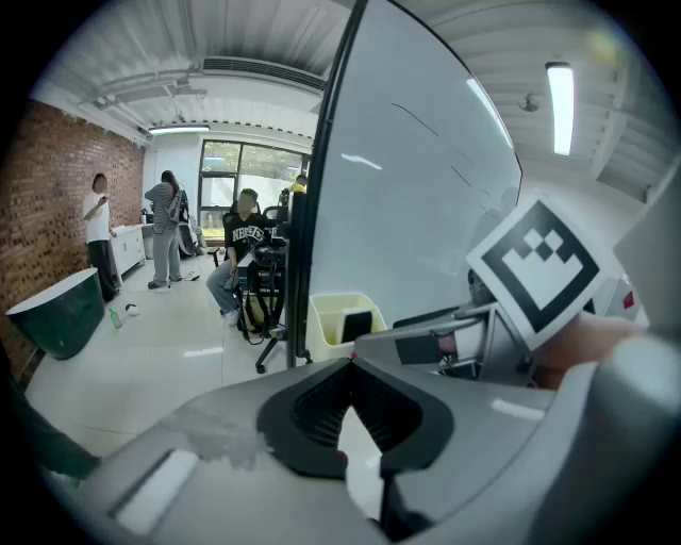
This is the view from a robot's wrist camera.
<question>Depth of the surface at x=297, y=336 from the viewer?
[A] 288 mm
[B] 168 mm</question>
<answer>[A]</answer>
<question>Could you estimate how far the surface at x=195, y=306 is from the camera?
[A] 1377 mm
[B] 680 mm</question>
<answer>[A]</answer>
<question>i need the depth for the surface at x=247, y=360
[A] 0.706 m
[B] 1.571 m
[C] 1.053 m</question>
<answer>[C]</answer>
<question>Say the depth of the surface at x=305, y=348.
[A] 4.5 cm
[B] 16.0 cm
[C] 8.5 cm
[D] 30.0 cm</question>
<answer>[D]</answer>
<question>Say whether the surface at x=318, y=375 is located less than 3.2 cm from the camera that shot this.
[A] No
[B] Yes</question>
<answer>[A]</answer>
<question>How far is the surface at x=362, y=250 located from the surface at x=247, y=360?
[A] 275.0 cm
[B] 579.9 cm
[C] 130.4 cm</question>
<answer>[C]</answer>
